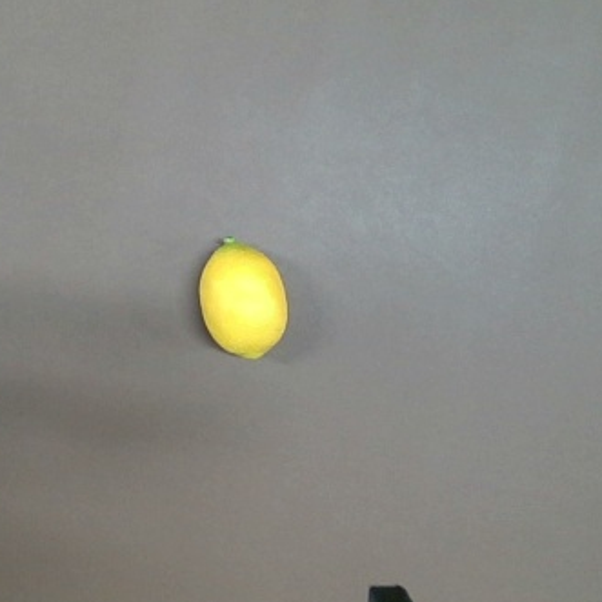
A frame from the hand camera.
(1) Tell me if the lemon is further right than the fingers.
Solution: Yes
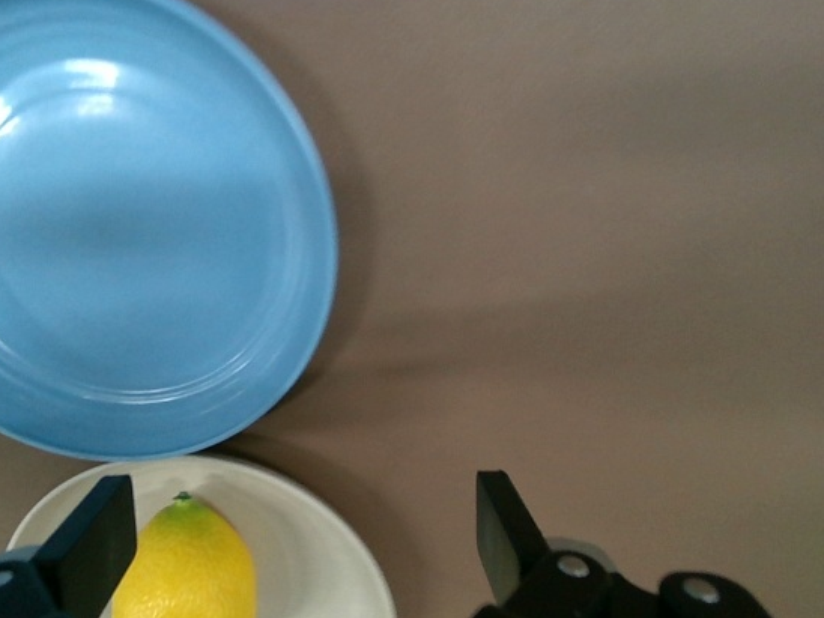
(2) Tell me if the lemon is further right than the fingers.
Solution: No
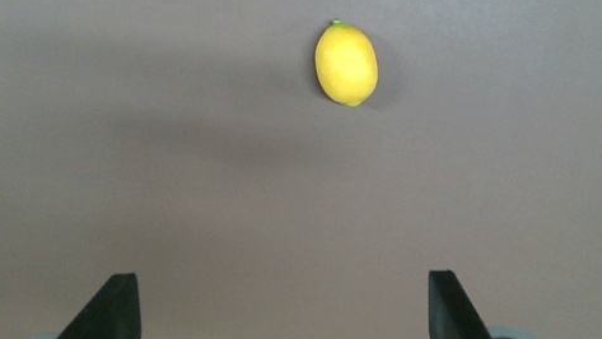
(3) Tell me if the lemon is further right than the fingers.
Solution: Yes
